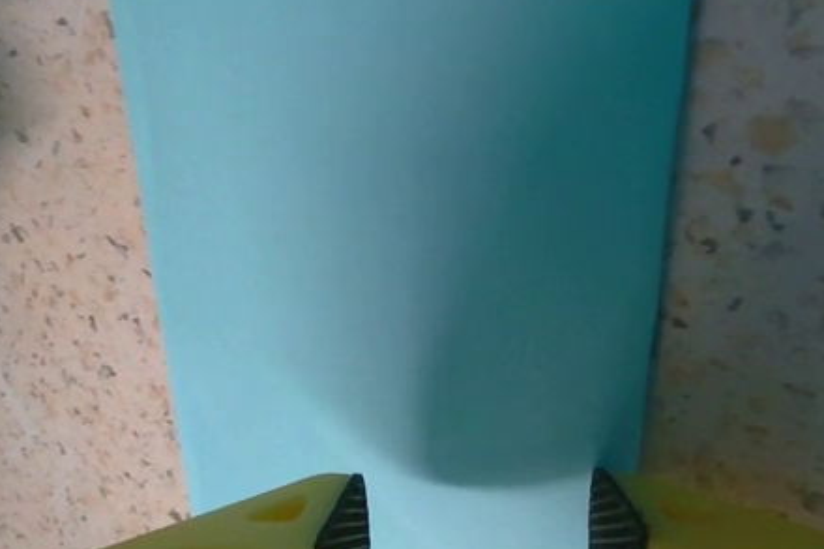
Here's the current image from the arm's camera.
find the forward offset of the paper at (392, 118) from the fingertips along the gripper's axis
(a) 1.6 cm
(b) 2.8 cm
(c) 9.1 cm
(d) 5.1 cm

b

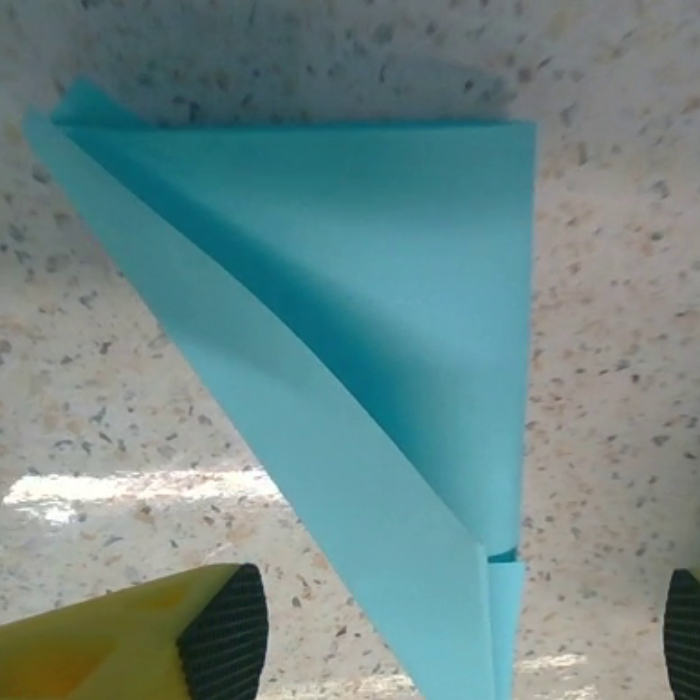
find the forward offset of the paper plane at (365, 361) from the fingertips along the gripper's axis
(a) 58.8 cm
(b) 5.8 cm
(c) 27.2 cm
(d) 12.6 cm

b

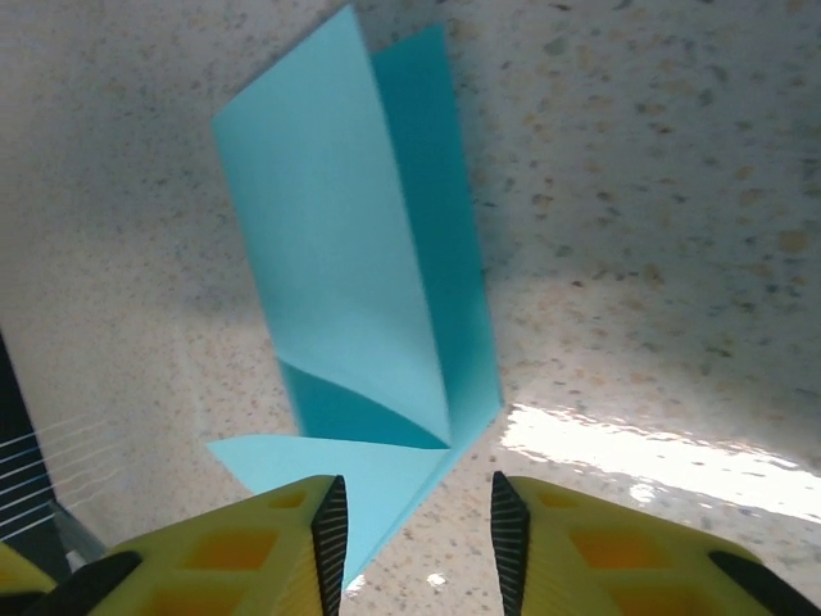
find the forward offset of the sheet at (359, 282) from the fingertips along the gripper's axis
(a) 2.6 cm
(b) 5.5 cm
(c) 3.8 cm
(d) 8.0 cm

d

